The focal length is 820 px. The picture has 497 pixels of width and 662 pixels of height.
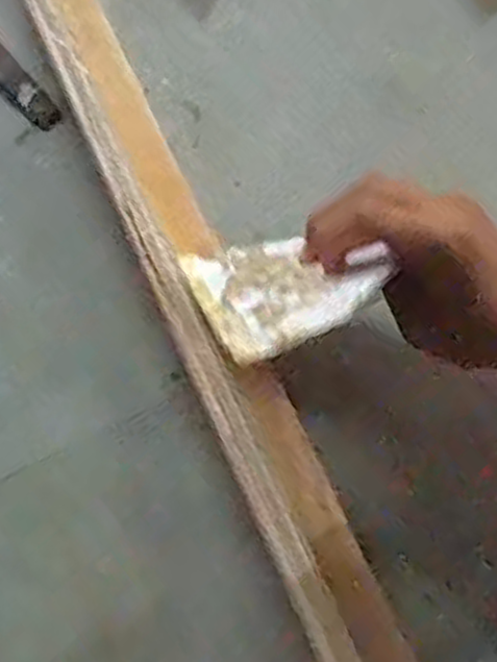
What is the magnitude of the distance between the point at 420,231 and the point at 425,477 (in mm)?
157

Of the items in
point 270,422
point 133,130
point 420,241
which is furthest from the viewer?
point 133,130

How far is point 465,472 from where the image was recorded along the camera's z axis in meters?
0.480

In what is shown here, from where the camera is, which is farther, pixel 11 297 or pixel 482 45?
pixel 482 45

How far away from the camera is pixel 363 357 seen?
471 mm

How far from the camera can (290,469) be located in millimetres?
442

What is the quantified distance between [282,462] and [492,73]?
29.4cm

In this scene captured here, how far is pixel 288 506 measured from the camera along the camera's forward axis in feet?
1.410

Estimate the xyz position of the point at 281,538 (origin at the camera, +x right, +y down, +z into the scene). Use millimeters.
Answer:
(16, 100, 425)

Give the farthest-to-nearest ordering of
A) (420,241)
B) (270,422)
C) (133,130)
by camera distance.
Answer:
(133,130) → (270,422) → (420,241)

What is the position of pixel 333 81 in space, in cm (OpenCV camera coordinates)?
(5.7, -16.4, 52.7)

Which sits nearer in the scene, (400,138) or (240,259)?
(240,259)

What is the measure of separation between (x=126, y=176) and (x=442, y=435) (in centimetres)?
22.9

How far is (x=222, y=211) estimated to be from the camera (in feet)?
1.628

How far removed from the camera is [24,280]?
1.598 feet

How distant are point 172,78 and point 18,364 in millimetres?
204

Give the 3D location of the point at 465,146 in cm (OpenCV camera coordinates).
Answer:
(14.0, -11.9, 52.5)

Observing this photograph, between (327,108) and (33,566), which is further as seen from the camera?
(327,108)

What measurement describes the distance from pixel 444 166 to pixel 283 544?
0.255 metres

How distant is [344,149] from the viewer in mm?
518

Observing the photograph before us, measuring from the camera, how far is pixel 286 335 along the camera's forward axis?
36.1 cm

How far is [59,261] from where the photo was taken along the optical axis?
490 millimetres

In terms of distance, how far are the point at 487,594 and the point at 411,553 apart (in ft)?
0.153
